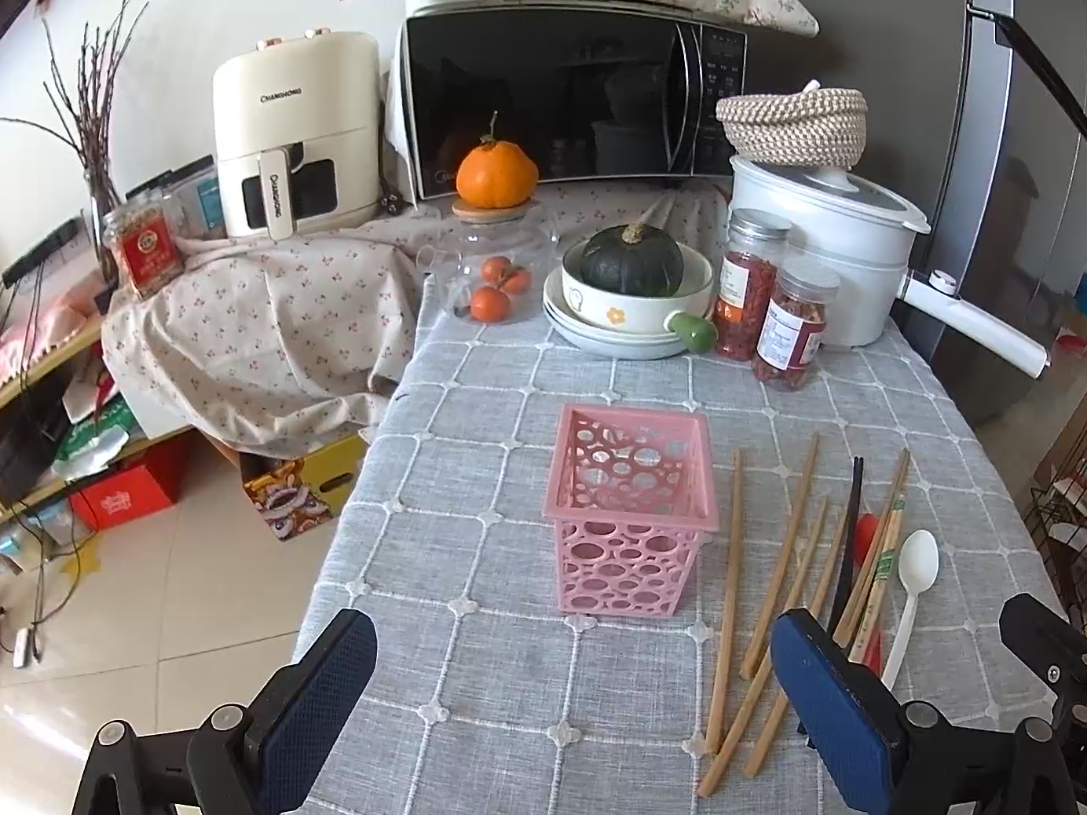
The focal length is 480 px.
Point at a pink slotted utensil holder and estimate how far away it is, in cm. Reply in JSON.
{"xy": [645, 540], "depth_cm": 22.1}
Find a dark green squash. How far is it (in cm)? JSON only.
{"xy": [636, 260], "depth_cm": 40.7}
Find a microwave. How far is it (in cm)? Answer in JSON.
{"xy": [597, 86], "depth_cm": 46.1}
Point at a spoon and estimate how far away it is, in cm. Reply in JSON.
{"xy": [920, 554], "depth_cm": 29.0}
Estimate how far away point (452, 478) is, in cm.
35.4
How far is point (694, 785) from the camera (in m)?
0.208
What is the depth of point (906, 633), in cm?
24.5
